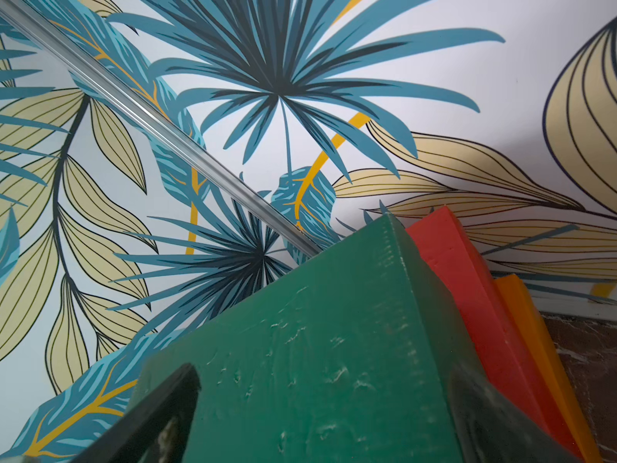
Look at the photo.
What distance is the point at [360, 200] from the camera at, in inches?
17.6
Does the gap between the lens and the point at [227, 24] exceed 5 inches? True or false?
true
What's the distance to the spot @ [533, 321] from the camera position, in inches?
11.1
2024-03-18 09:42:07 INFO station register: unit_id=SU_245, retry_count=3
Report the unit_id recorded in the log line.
SU_245
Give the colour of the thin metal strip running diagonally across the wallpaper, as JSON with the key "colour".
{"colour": "silver"}
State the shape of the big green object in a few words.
Rectangular box shape
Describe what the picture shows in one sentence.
A close-up, tilted view shows a large green block-like object beside a red one and an orange one, in front of a white wall patterned with blue and beige tropical leaves and crossed by a thin metal strip.
